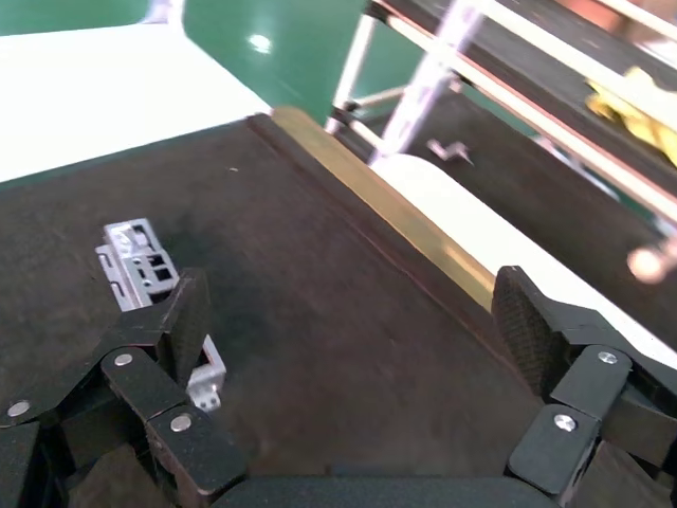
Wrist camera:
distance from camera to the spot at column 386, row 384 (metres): 0.316
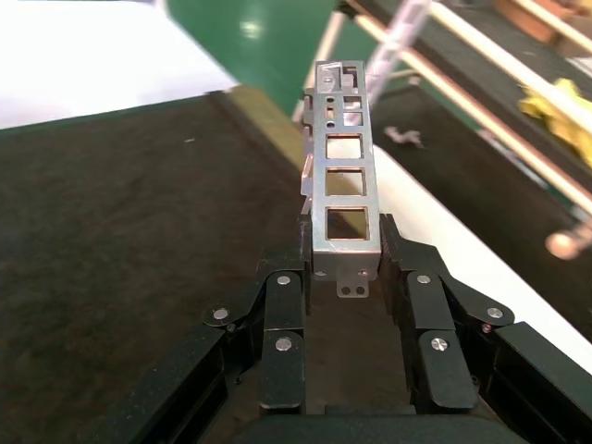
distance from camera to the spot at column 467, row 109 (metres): 0.867
